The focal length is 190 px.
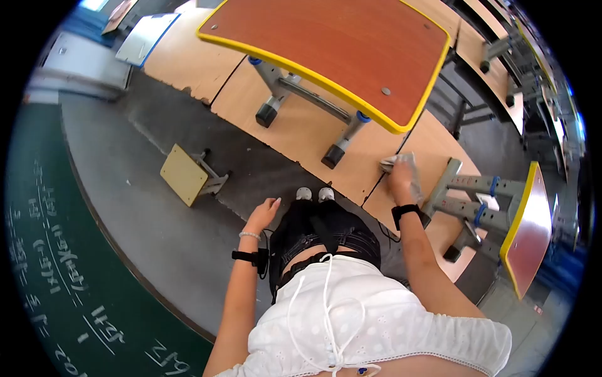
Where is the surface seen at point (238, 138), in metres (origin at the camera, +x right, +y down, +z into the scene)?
(-0.422, -0.445, 1.297)

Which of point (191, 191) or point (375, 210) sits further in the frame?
point (191, 191)

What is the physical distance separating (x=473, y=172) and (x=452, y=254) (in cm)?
34.3

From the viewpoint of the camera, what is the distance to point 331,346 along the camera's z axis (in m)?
0.163

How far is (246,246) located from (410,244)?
0.382 metres

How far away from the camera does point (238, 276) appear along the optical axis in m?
0.403

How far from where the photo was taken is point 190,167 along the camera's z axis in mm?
984

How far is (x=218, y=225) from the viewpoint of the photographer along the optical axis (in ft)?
3.575

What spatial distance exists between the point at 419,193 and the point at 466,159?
0.927ft

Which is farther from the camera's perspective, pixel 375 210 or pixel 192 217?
pixel 192 217

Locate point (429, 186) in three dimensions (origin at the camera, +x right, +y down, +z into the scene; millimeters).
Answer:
(469, -50, 570)

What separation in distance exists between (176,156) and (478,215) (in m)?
1.374

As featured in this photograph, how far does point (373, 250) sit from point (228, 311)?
1.196 ft

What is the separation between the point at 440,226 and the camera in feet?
2.139

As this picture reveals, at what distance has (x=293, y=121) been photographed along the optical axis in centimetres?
60.0

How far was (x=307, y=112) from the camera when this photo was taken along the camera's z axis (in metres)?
0.590

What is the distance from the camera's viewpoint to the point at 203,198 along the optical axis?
1.209m

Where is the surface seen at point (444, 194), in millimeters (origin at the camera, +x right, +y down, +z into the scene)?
(499, -21, 515)

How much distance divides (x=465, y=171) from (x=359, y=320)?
27.98 inches

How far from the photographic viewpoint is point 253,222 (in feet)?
1.619
